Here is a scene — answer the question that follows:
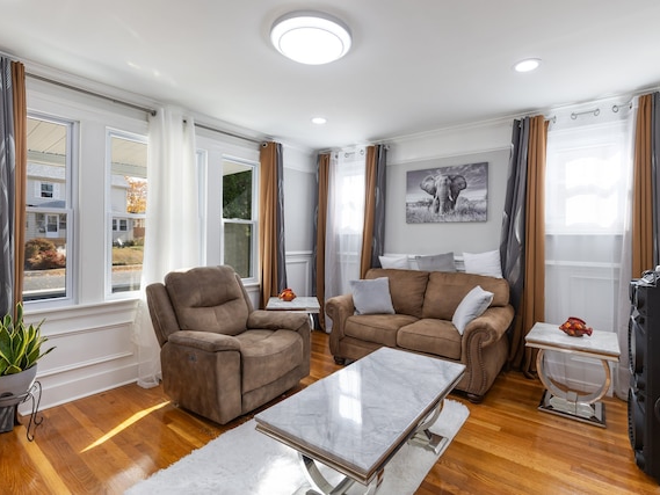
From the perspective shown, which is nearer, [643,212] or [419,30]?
[419,30]

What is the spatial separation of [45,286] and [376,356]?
2603 mm

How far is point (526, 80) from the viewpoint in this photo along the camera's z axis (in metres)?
2.66

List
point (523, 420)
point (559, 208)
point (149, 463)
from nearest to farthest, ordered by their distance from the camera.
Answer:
point (149, 463), point (523, 420), point (559, 208)

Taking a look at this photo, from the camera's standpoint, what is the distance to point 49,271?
9.52 ft

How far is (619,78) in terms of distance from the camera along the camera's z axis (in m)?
2.56

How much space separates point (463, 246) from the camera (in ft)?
12.6

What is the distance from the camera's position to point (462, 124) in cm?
369

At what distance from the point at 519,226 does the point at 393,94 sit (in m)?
1.68

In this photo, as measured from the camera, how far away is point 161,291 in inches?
108

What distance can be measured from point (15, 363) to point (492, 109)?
4.12m

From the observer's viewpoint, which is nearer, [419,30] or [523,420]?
[419,30]

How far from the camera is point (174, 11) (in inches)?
77.4

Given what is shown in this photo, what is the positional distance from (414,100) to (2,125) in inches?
118

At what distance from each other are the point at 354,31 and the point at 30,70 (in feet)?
7.62

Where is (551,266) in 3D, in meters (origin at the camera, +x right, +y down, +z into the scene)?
(2.06, 0.17, 3.21)

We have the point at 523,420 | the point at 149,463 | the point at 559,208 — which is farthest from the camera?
the point at 559,208

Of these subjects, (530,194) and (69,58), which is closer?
(69,58)

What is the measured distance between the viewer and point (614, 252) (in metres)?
2.90

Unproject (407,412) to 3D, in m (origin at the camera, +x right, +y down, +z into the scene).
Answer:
(0.36, 0.75, 1.61)

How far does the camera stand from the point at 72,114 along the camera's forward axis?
288 cm

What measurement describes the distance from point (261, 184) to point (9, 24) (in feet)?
8.00

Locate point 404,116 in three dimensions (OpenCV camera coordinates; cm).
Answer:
(75, -131, 354)
